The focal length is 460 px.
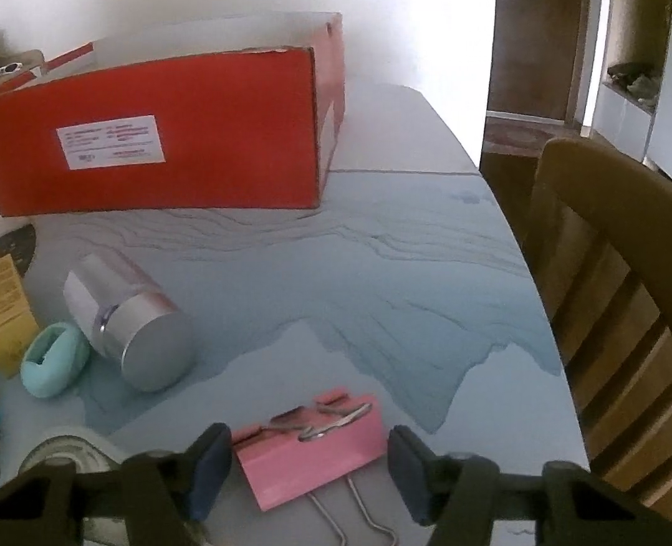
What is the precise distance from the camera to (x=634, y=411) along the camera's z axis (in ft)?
1.036

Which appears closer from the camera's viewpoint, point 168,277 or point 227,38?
point 168,277

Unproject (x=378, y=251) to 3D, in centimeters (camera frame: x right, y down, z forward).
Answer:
(2.4, -1.2, 26.0)

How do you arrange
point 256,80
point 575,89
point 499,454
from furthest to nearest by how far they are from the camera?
point 575,89 > point 256,80 > point 499,454

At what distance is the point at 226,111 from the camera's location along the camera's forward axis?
0.835 feet

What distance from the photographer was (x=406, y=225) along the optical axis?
0.925 ft

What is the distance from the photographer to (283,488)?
13.2cm

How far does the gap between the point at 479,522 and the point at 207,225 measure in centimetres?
25.3

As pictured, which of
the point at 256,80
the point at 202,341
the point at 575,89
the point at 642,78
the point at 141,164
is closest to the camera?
the point at 202,341

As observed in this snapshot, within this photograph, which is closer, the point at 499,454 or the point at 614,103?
the point at 499,454

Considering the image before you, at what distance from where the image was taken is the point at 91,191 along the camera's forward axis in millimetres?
299

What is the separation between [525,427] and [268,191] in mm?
203

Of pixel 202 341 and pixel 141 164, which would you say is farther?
pixel 141 164

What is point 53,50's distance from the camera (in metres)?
1.069

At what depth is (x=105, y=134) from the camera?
267 millimetres

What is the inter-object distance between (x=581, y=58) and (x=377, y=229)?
280.5cm

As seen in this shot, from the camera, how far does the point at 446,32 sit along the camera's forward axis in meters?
1.080

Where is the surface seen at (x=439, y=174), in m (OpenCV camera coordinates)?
(0.077, -0.075, 0.341)

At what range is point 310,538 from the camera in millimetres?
135

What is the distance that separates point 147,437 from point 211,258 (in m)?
0.118

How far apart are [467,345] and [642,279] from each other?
206mm

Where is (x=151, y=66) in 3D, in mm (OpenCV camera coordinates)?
(-103, -122, 235)

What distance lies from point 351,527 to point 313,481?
0.023m
